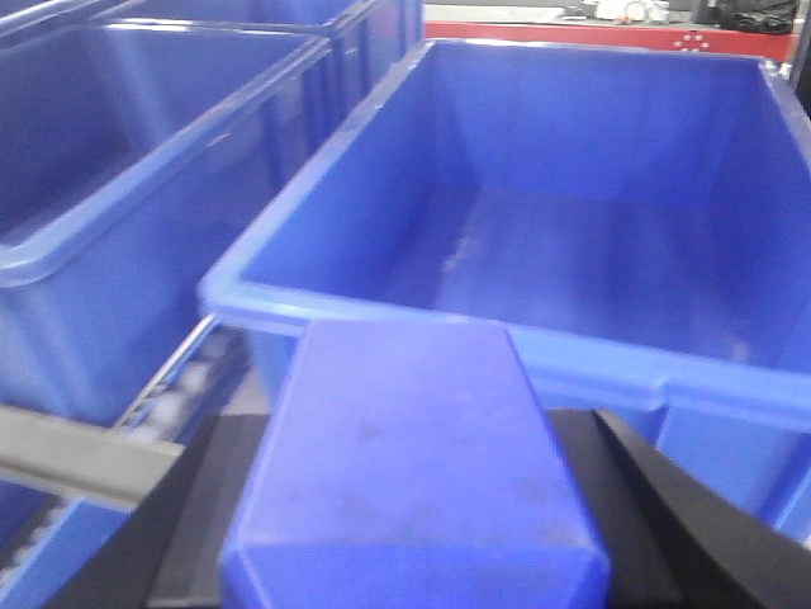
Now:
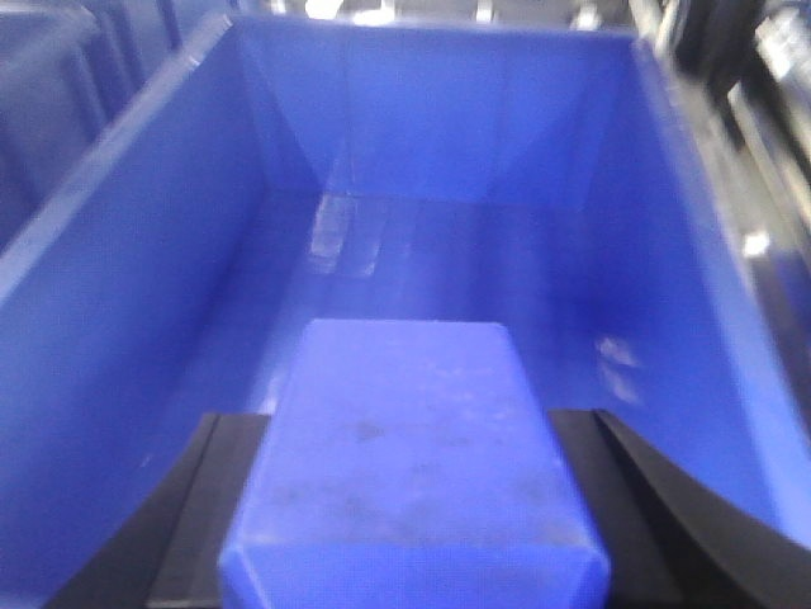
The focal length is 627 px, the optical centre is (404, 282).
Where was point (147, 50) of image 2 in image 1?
[349, 77]
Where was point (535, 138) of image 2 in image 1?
[667, 145]
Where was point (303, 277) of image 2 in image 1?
[466, 242]
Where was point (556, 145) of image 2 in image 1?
[686, 151]
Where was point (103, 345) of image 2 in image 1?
[345, 241]
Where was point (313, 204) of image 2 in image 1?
[471, 196]
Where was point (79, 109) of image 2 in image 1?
[306, 109]
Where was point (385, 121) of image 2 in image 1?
[540, 127]
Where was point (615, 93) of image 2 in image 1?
[740, 106]
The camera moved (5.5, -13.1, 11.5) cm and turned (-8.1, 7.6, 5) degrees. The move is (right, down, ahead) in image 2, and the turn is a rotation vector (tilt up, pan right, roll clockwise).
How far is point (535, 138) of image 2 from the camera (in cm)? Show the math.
In image 1: (667, 145)
Lens distortion: small
Without the rotation = (667, 145) rotated by (8.1, -7.6, -5) degrees = (566, 38)
Shift in y = 38 - 138 = -100 px
Pixels from centre = 38 - 282 = -244 px
Depth = (focal length × move down - pixels from centre × move ahead) / shift = (627 × (-13.1) - (-244) × 11.5) / (-100) = (-8213.7 - (-2806)) / (-100) = -5407.7 / (-100) = 54.1 cm
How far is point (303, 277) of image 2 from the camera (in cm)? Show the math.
In image 1: (466, 242)
Lens distortion: small
Without the rotation = (466, 242) rotated by (8.1, -7.6, -5) degrees = (375, 150)
Shift in y = 150 - 277 = -127 px
Pixels from centre = 150 - 282 = -132 px
Depth = (focal length × move down - pixels from centre × move ahead) / shift = (627 × (-13.1) - (-132) × 11.5) / (-127) = (-8213.7 - (-1518)) / (-127) = -6695.7 / (-127) = 52.7 cm
